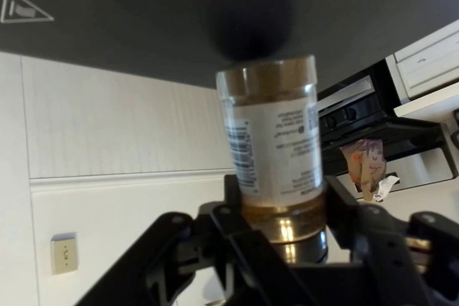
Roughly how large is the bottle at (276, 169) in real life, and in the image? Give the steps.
Actual span ≈ 7.8 cm
Opposite edges: (264, 61), (285, 243)
Span in the image = √((285 - 264)² + (243 - 61)²) = 183 px
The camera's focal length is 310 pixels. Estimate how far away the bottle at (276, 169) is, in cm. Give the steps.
Distance = focal length × actual span / span in the image = 310 × 7.8 / 183 = 13.2 cm
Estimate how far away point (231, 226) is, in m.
0.11
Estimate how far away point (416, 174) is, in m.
1.65
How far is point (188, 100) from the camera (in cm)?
168.7
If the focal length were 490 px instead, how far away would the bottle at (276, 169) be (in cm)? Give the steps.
Distance = focal length × actual span / span in the image = 490 × 7.8 / 183 = 20.9 cm
